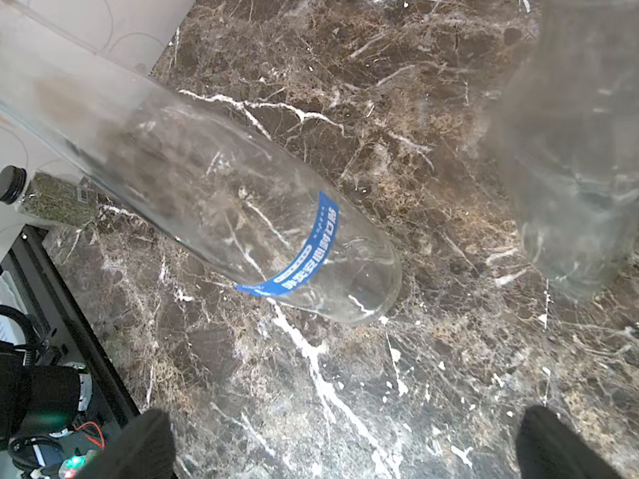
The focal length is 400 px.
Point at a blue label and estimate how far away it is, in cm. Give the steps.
Pixel: (301, 259)
Opposite edges: (262, 296), (338, 207)
Span in the image = sqrt((338 - 262)^2 + (296 - 207)^2) = 117 px
Physical span ≈ 5.6 cm
Distance = focal length * physical span / span in the image = 400 * 5.6 / 117 = 19.1 cm
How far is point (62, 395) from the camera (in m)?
0.412
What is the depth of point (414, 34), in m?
0.409
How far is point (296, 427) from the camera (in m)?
0.334
